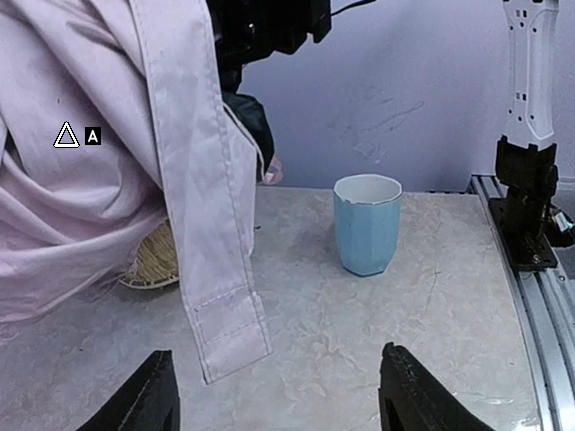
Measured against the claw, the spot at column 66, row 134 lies left.
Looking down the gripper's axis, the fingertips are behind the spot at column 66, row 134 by 32mm.
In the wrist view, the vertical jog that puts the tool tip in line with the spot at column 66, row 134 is 55mm up.
